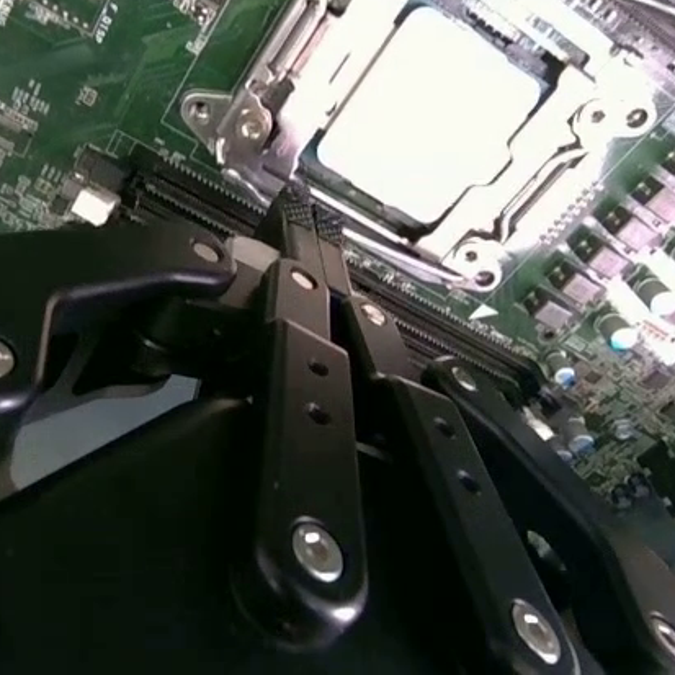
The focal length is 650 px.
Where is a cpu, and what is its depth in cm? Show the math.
Position in the image: (432, 121)
Edges: (379, 198), (488, 44)
Size in the image = √((488 - 379)² + (198 - 44)²) = 189 px
Real size ≈ 4.3 cm
Distance = focal length · real size / size in the image = 650 · 4.3 / 189 = 14.8 cm
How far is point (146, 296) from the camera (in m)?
0.10
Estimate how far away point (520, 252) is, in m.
0.18
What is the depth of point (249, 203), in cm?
17.4
